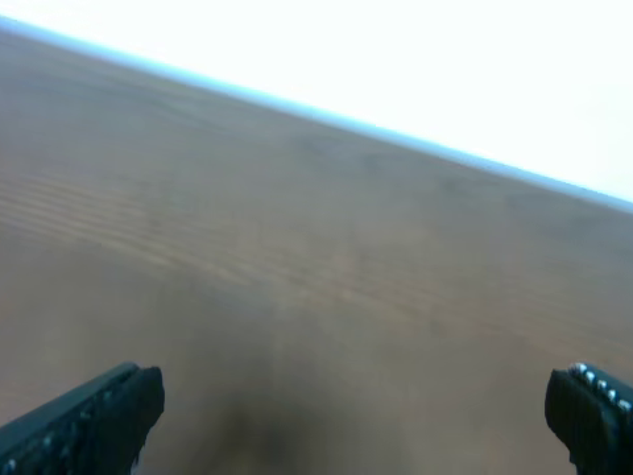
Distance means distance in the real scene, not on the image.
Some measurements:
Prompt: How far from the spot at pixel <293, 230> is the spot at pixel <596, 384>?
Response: 35.7 centimeters

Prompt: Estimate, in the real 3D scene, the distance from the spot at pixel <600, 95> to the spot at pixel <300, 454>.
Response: 58.8 centimeters

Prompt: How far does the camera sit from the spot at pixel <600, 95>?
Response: 54.8 centimeters

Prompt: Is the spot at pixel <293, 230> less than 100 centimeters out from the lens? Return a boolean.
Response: true

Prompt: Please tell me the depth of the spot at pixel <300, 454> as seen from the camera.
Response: 27.0 centimeters

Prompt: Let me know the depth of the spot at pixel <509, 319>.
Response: 39.5 centimeters

